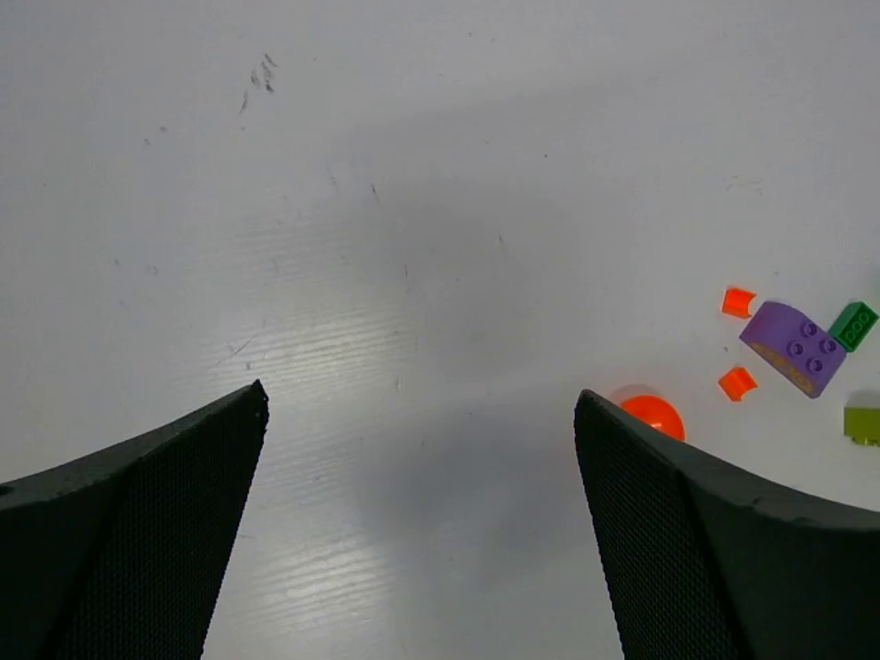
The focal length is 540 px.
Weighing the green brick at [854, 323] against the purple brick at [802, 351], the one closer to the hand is the purple brick.
